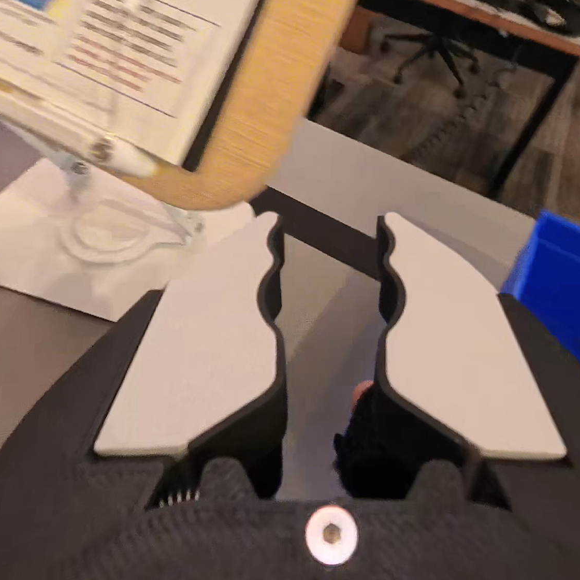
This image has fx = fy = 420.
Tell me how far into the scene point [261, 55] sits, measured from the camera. Estimated at 200 mm.
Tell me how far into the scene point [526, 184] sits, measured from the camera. Estimated at 2002 mm.
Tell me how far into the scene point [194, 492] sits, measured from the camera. Estimated at 72 mm.
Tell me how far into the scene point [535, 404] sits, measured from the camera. Estimated at 68 mm.
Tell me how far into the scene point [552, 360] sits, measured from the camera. Estimated at 75 mm.
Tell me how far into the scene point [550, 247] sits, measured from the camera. Estimated at 337 mm.
